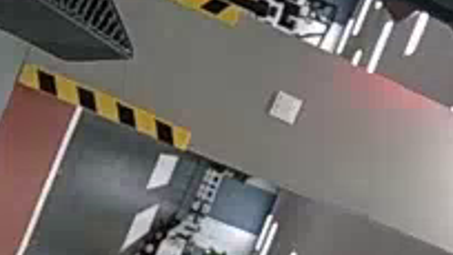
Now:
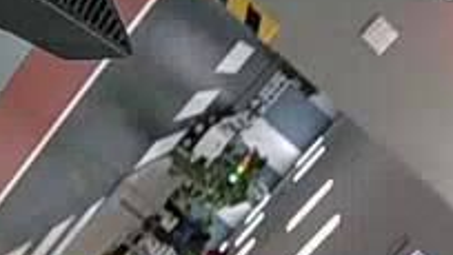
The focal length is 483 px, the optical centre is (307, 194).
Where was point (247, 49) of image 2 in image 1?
[171, 160]
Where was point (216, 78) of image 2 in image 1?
[151, 194]
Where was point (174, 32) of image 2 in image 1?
[94, 167]
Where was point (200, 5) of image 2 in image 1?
[111, 135]
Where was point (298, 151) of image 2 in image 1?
[253, 235]
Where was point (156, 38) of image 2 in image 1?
[80, 177]
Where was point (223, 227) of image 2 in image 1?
out of view
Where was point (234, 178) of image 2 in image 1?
out of view
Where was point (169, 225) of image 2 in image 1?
out of view
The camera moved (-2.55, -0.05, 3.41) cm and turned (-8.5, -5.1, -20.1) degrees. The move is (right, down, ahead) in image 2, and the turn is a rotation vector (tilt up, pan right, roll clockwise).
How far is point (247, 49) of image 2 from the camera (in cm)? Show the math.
Same point in image 1: (171, 160)
Lens distortion: small
Without the rotation = (171, 160) rotated by (8.5, 5.1, 20.1) degrees = (245, 51)
Shift in x = 245 - 247 = -2 px, too small to triangulate
Estimated depth ~ 573.0 cm
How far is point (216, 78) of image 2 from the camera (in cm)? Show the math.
Same point in image 1: (151, 194)
Lens distortion: small
Without the rotation = (151, 194) rotated by (8.5, 5.1, 20.1) degrees = (216, 78)
Shift in x = 216 - 216 = 0 px, too small to triangulate
Estimated depth ~ 566.5 cm
